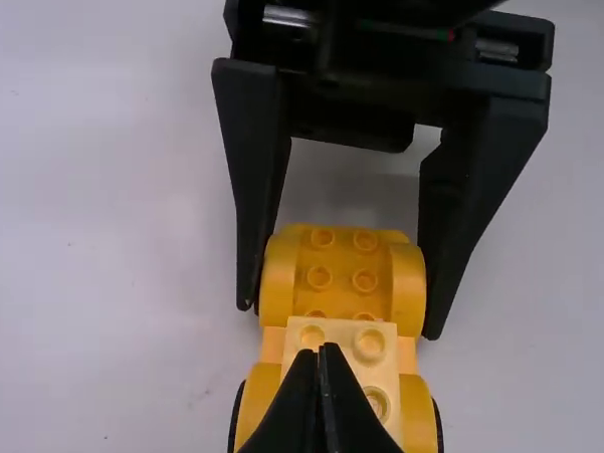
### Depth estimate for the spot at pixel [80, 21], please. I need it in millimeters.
258 mm

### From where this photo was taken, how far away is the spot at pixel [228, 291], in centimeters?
16.1 cm

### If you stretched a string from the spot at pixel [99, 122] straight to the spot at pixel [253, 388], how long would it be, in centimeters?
17.1 cm

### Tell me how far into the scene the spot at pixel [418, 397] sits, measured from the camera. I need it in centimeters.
11.1 cm

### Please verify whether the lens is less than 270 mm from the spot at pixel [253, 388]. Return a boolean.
true

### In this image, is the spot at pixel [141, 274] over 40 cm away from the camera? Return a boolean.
false

